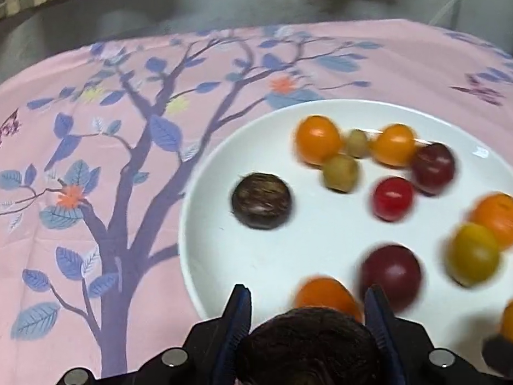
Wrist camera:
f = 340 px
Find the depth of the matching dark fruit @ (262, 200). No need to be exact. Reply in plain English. The matching dark fruit @ (262, 200) is at a depth of 0.22 meters.
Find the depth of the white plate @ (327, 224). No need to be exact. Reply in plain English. The white plate @ (327, 224) is at a depth of 0.23 meters.
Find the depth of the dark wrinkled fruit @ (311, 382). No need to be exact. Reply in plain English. The dark wrinkled fruit @ (311, 382) is at a depth of 0.08 meters.
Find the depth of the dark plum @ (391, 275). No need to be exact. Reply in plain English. The dark plum @ (391, 275) is at a depth of 0.17 meters.
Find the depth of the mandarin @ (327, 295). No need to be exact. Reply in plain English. The mandarin @ (327, 295) is at a depth of 0.15 meters.
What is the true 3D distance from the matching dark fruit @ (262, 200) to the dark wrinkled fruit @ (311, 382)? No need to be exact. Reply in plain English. Between the matching dark fruit @ (262, 200) and the dark wrinkled fruit @ (311, 382), the distance is 0.15 meters.
